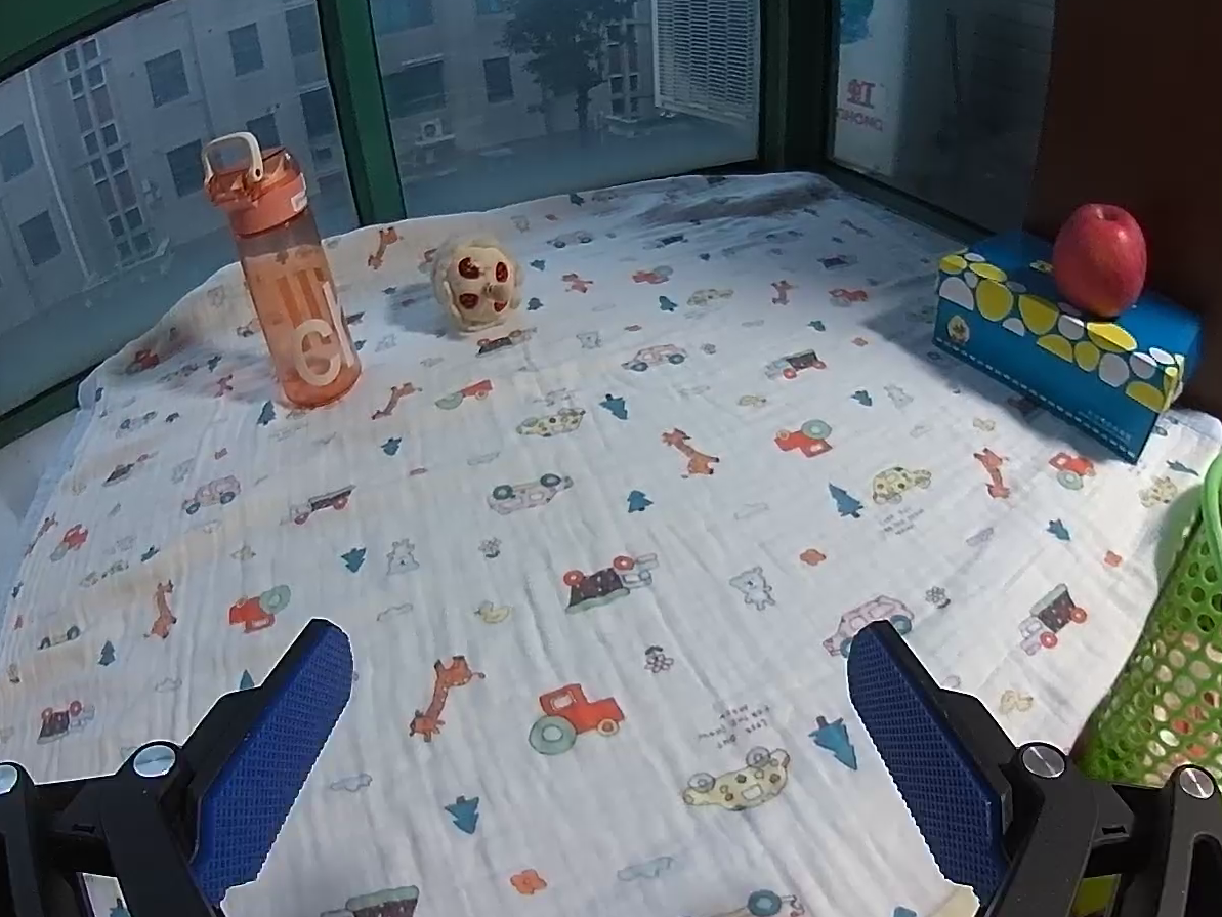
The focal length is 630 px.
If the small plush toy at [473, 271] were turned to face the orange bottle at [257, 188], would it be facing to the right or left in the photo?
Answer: Left.
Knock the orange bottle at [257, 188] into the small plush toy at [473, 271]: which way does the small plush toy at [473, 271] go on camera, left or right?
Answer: Right.
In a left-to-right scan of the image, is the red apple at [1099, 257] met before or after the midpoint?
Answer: After.
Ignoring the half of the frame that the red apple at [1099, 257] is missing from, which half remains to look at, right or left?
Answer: Right.
